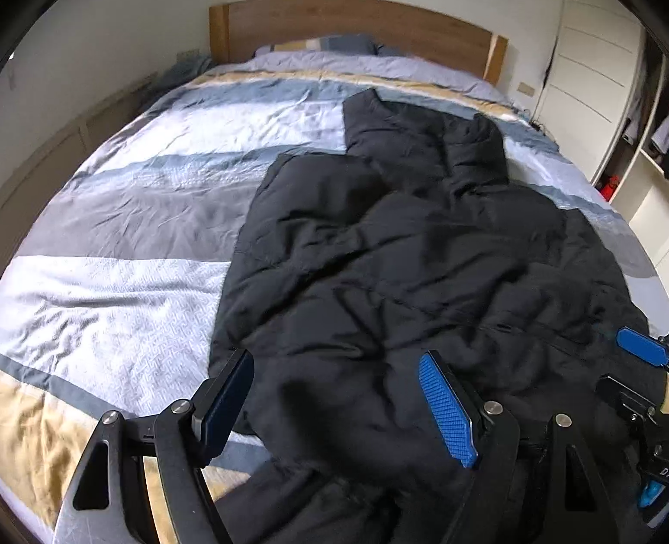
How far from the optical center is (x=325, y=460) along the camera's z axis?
113 millimetres

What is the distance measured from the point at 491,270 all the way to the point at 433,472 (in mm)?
122

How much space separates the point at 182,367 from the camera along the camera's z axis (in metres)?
0.189

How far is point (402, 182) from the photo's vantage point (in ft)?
0.914

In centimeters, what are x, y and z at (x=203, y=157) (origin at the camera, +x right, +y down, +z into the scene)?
(-23.4, -20.8, 40.4)

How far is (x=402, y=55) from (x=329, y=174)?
60.35 inches

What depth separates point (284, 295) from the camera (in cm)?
15.3

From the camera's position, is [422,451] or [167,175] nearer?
[422,451]

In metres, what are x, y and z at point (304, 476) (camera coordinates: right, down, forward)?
(-0.017, 0.114, 0.116)

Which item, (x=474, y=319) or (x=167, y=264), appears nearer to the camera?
(x=474, y=319)

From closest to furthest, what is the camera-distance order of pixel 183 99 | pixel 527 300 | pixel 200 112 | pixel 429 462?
pixel 429 462 < pixel 527 300 < pixel 200 112 < pixel 183 99

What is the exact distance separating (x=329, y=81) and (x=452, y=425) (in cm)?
106.8

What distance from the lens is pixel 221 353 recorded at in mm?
160

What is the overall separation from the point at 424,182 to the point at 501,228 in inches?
4.33

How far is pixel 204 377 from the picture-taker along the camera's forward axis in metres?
0.188

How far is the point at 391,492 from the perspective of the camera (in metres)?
0.109

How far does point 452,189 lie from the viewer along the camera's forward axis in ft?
0.962

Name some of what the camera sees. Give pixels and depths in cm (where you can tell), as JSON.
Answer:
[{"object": "wardrobe", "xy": [642, 160]}, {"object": "black jacket", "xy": [396, 256], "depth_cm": 15.2}]
